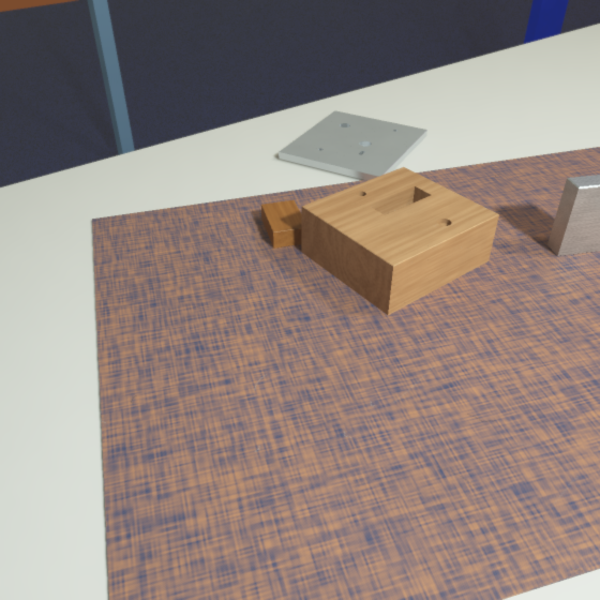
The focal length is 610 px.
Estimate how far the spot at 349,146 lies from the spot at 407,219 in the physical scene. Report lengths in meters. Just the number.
0.218
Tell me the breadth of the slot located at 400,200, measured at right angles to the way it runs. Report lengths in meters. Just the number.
0.019
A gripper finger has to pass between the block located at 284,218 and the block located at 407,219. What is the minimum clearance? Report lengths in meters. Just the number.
0.007
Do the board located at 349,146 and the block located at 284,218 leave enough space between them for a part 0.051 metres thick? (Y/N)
Y
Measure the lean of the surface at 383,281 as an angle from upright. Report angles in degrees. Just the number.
0
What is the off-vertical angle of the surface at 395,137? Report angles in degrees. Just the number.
90
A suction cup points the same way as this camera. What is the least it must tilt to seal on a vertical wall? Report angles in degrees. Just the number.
39
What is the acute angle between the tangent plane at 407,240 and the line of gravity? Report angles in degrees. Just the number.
90
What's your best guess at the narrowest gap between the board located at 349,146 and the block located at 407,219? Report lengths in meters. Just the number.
0.053
